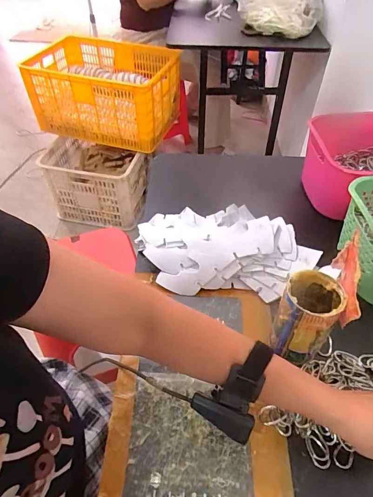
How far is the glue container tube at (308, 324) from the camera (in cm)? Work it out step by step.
Endpoints: (324, 273), (283, 358)
Real size: about 11.9 cm
Size in the image = sqrt((324 - 283)^2 + (358 - 273)^2) = 94 px
Focal length: about 340 px
Distance = focal length * real size / size in the image = 340 * 11.9 / 94 = 43.0 cm
